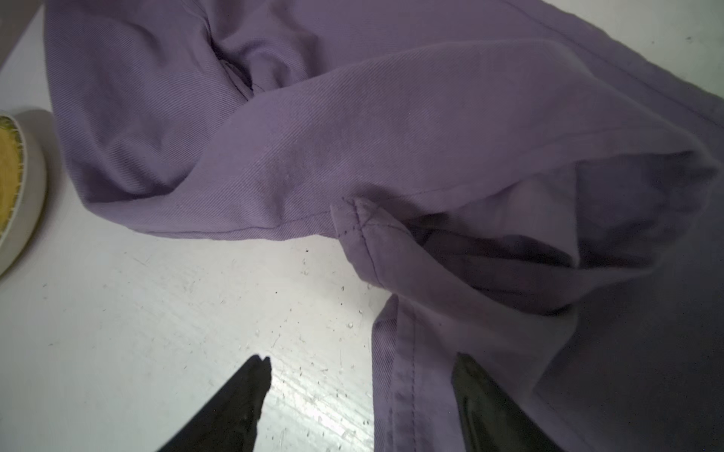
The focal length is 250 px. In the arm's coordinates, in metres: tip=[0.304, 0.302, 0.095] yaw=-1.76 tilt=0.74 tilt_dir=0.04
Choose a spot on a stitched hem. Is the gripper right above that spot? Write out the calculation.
Stitched hem: pixel (396, 351)
Going straight down, the gripper lands at: (383, 337)
Gap right in the picture: about 0.008 m
Gap up in the picture: about -0.007 m
Picture right, in the arm's axes = (cos(yaw), sin(yaw)) = (cos(-1.76), sin(-1.76)) = (-0.188, -0.982)
Picture up, in the arm's axes = (-sin(yaw), cos(yaw)) = (0.982, -0.188)
Move = gap right * picture right + gap up * picture up = 0.008 * (-0.188, -0.982) + (-0.007) * (0.982, -0.188) = (-0.008, -0.007) m
Target = tip + move = (0.304, 0.302) + (-0.008, -0.007) = (0.296, 0.295) m
Distance to move = sqrt((-0.008)^2 + (-0.007)^2) = 0.011 m
Lined up (within 0.02 m)? 0.011 < 0.02, so yes
